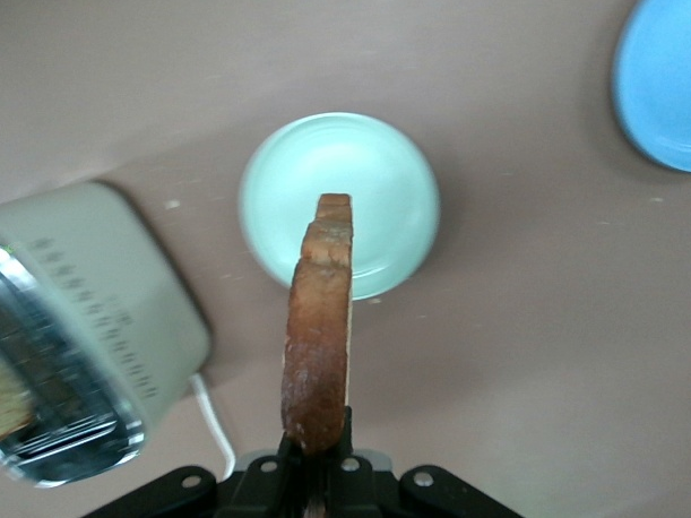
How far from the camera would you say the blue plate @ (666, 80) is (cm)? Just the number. 39.6
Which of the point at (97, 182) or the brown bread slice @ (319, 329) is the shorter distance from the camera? brown bread slice @ (319, 329)
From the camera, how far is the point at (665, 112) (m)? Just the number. 0.405
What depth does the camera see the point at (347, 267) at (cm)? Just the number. 14.6
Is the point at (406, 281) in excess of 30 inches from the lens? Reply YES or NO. NO
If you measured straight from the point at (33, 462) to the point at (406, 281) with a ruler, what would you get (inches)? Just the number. 15.8
